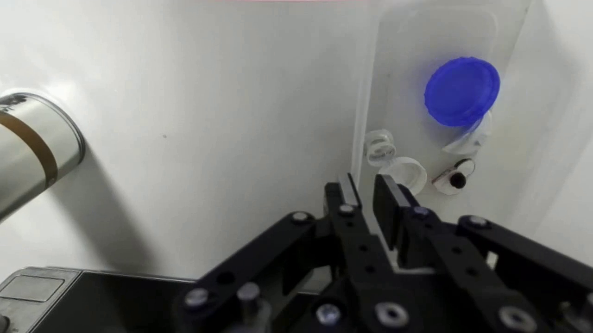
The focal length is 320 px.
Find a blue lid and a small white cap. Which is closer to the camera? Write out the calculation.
Blue lid: pixel (464, 82), depth ≈ 19.5 cm
Small white cap: pixel (404, 169), depth ≈ 23.3 cm
Depths: 19.5 < 23.3
Closer to the camera: blue lid
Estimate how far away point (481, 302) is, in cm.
7.4
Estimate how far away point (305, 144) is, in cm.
23.8
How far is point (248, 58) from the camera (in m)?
0.210
